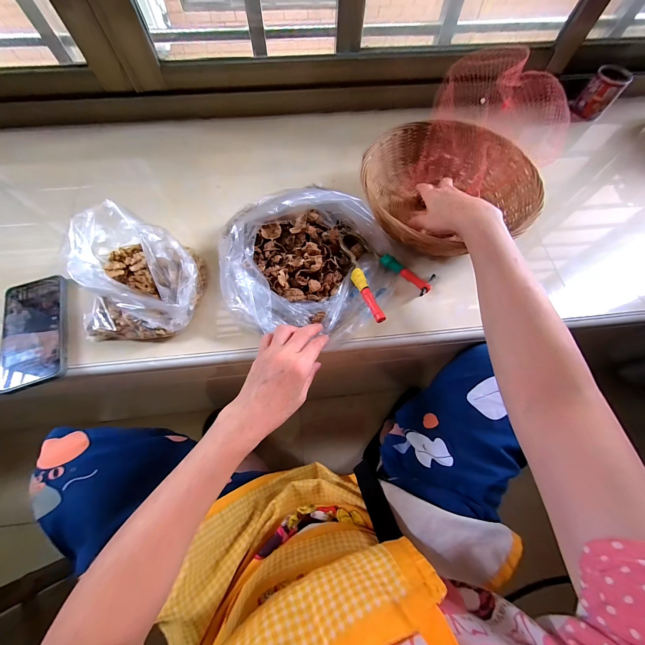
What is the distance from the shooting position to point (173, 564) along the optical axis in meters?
0.248

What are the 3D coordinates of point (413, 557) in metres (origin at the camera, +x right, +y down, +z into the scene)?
(0.078, 0.203, 0.235)

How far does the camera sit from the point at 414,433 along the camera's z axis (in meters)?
0.419

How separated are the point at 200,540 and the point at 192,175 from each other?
0.883 metres

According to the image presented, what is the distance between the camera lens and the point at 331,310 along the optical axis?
1.246ft

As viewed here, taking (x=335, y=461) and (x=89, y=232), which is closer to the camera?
(x=89, y=232)

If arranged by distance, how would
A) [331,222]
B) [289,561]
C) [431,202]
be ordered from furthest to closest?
[331,222], [431,202], [289,561]

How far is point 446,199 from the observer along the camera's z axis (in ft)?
1.170

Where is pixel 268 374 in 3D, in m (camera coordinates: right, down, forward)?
(-0.058, 0.056, 0.293)

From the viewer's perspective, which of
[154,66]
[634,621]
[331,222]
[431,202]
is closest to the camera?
[634,621]

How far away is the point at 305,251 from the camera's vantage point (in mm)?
389

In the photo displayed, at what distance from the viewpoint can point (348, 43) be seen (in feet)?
1.725

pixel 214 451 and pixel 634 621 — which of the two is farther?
pixel 214 451

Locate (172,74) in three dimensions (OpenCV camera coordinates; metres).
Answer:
(-0.294, -0.488, 0.535)

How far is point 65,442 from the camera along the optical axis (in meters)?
0.343

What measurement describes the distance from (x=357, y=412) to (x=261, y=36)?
93.0cm

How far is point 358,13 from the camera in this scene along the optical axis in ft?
1.609

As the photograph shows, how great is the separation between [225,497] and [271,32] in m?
0.858

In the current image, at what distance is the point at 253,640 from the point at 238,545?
19.0 centimetres

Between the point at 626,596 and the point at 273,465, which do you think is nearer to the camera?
the point at 626,596

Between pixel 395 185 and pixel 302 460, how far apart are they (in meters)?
0.714

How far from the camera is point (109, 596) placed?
207 millimetres

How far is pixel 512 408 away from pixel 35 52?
3.438 ft
